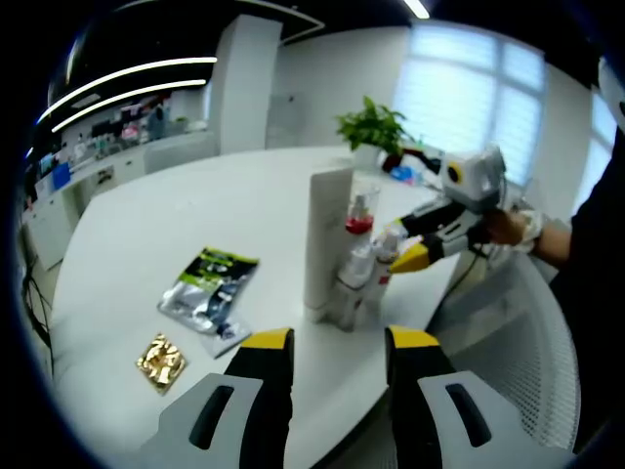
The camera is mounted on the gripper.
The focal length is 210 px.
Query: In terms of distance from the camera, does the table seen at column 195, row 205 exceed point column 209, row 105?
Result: No.
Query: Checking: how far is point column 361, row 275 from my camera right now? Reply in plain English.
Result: Point column 361, row 275 sits about 197 millimetres away.
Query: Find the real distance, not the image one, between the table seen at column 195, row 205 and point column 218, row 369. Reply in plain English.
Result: They're about 445 millimetres apart.
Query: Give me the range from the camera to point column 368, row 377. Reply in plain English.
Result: Maybe 195 millimetres.
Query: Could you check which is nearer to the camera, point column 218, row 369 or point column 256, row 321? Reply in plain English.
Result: Point column 218, row 369, it seems.
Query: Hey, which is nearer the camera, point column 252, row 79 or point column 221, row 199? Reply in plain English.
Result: Point column 221, row 199, by the look of it.
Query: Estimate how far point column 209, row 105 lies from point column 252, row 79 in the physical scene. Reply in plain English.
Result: Roughly 701 millimetres in a straight line.
